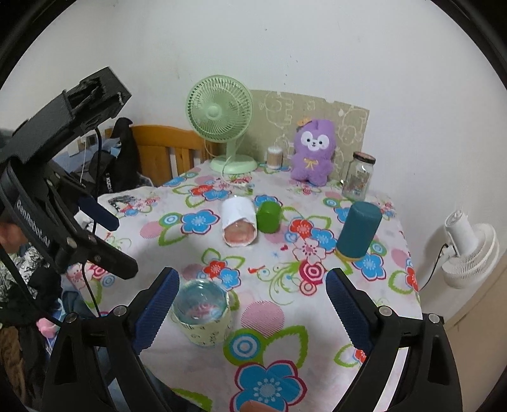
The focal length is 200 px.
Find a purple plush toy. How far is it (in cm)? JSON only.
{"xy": [314, 140], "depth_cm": 56.2}
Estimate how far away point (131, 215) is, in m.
0.42
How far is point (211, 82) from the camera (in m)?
0.46
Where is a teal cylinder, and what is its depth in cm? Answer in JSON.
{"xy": [363, 219], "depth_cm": 28.4}
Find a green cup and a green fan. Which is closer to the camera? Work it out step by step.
Green cup: at (270, 210), depth: about 37.6 cm
Green fan: at (219, 103), depth: about 48.2 cm
Depths: 37.6 < 48.2
Closer: green cup
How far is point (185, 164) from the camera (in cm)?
87.4
